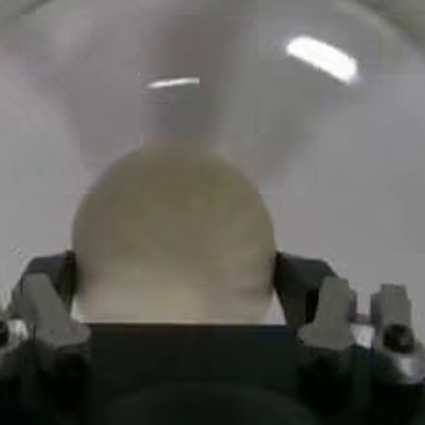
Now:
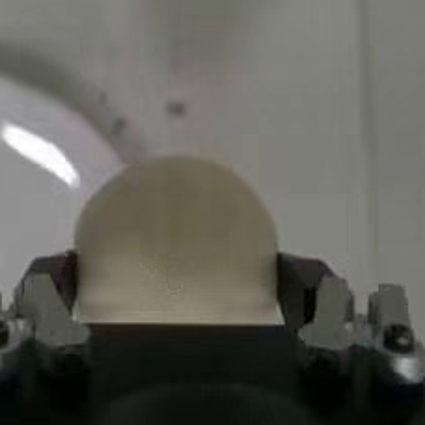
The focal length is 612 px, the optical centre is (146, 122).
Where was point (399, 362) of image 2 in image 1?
on the gripper
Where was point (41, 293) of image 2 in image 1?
on the gripper
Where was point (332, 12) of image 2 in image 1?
out of view
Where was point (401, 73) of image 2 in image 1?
out of view
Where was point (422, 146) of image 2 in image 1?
out of view
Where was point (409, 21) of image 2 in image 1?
out of view
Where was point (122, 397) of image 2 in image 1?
on the gripper
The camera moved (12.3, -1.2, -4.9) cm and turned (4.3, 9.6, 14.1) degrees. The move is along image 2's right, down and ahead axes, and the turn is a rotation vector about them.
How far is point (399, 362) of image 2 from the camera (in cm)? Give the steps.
Match in image 1: it moves with the camera, so can't triangulate
Depth by eye ≈ 14.7 cm
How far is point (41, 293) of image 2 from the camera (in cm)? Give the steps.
Match in image 1: it moves with the camera, so can't triangulate
Depth by eye ≈ 17.2 cm
